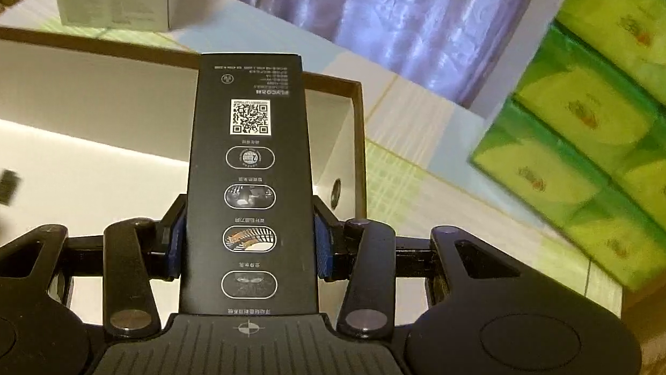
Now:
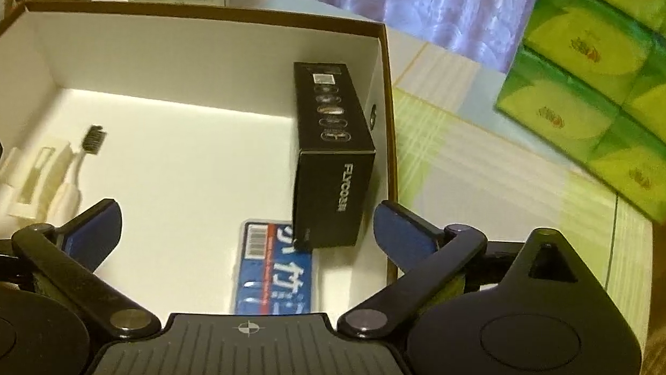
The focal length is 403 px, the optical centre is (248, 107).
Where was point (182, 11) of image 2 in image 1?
[107, 47]
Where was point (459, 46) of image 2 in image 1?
[419, 54]
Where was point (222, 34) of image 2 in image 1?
[155, 79]
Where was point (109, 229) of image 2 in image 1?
on the gripper
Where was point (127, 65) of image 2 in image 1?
[47, 100]
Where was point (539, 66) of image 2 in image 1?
[527, 124]
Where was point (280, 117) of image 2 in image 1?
hidden
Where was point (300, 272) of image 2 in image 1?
out of view
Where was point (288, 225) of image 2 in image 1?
hidden
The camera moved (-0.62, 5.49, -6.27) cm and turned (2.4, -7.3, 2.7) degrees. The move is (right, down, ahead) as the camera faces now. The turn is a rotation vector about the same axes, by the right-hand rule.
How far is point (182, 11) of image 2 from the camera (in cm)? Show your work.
Same point in image 1: (107, 47)
Lens distortion: too large to triangulate
Estimated depth ≈ 32.3 cm
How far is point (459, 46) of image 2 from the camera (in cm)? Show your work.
Same point in image 1: (419, 54)
Lens distortion: too large to triangulate
Estimated depth ≈ 125.1 cm
